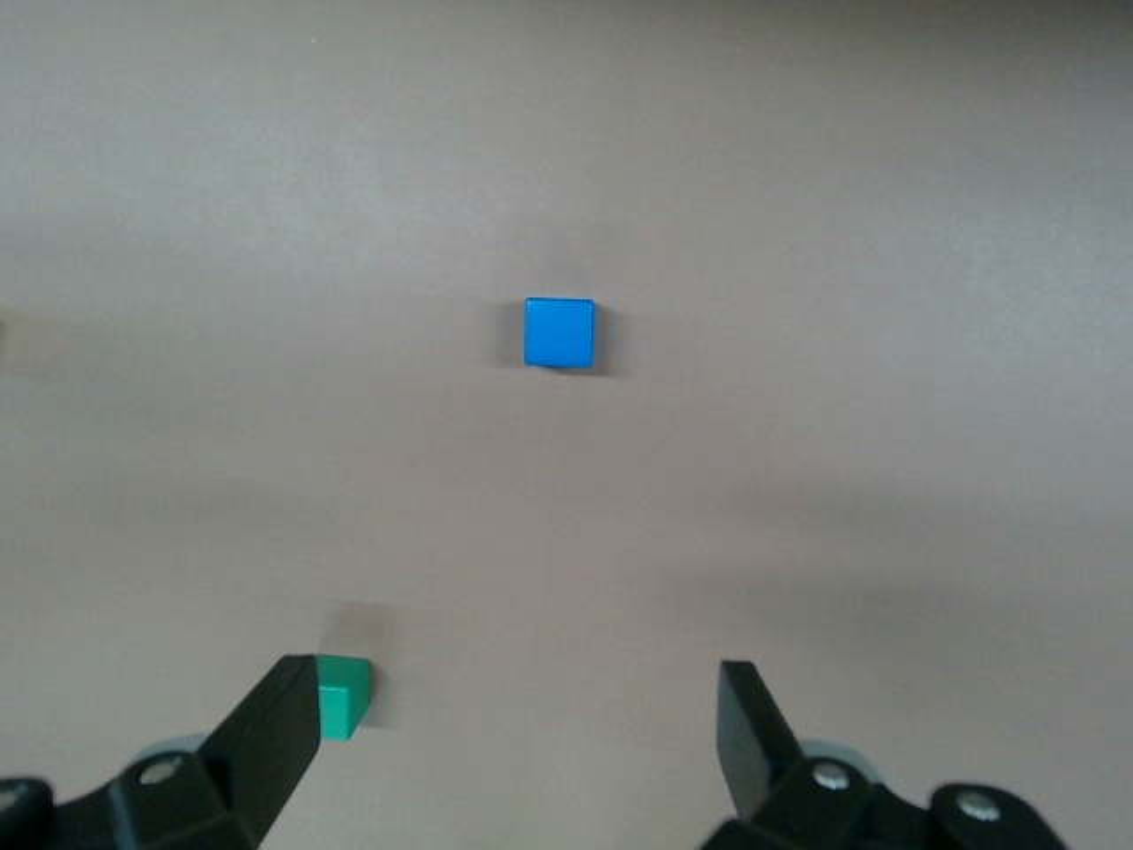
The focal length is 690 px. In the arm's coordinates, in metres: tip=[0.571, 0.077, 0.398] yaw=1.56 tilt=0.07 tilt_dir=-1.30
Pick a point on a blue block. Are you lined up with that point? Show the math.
Blue block: pixel (556, 323)
Going straight down, the gripper lands at: (584, 434)
Gap right in the picture ≈ -0.017 m
Gap up in the picture ≈ 0.090 m
Picture right, in the arm's axes = (cos(yaw), sin(yaw)) = (cos(1.56), sin(1.56)) = (0.011, 1.000)
Picture up, in the arm's axes = (-sin(yaw), cos(yaw)) = (-1.000, 0.011)
Move = gap right · picture right + gap up · picture up = -0.017 · (0.011, 1.000) + 0.090 · (-1.000, 0.011) = (-0.090, -0.016) m
Goal = tip + move = (0.571, 0.077) + (-0.090, -0.016) = (0.481, 0.061) m
Distance to move = √((-0.090)² + (-0.016)²) = 0.091 m
Lined up (within 0.02 m)? 0.091 ≥ 0.02, so no
